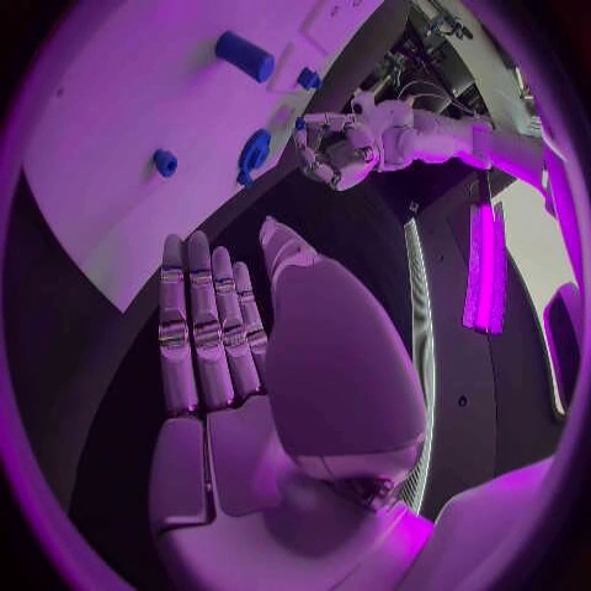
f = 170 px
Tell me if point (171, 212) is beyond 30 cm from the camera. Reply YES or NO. NO
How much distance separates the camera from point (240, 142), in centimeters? 17.0 cm
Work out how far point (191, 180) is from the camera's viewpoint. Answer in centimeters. 13.9 cm
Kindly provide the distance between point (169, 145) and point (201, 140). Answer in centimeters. 3.7 cm
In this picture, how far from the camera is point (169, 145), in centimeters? 8.5 cm
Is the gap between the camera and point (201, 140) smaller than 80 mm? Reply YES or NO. NO
